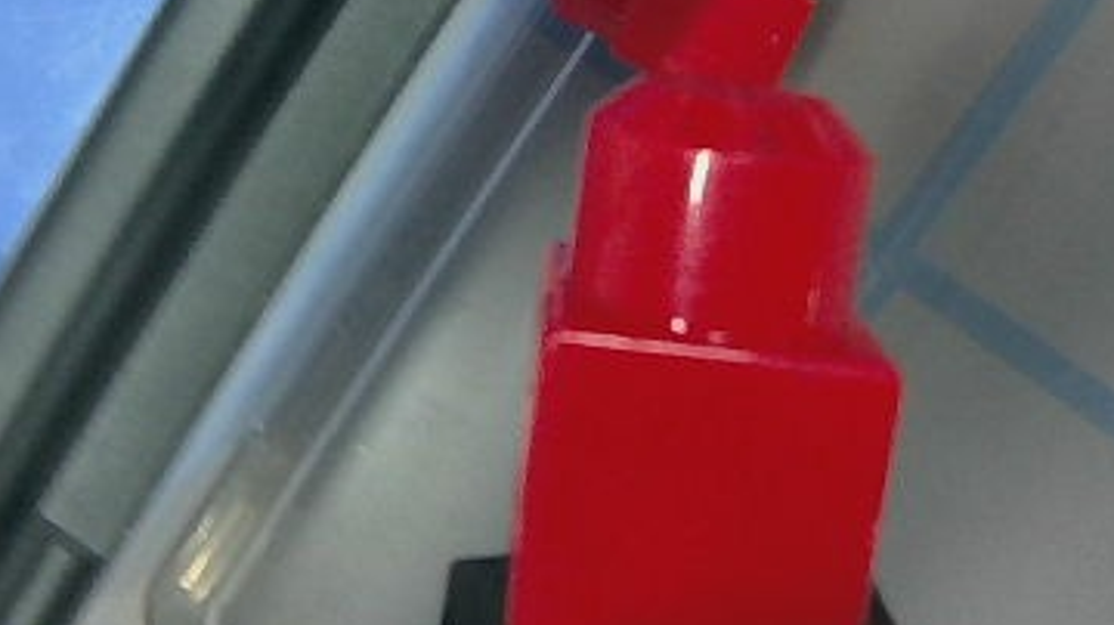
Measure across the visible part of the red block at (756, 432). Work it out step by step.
Actual size ≈ 3.0 cm
Edge pixels: (537, 404), (889, 450)
Apparent size = √((889 − 537)² + (450 − 404)²) = 355 px
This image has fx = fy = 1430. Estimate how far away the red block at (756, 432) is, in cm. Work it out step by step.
Depth = focal length × actual size ÷ apparent size = 1430 × 3.0 ÷ 355 = 12.1 cm
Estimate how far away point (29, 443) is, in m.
0.195
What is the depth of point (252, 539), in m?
0.376
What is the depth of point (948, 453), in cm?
36.0
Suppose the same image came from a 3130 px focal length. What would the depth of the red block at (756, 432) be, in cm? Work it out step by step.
Depth = focal length × actual size ÷ apparent size = 3130 × 3.0 ÷ 355 = 26.5 cm
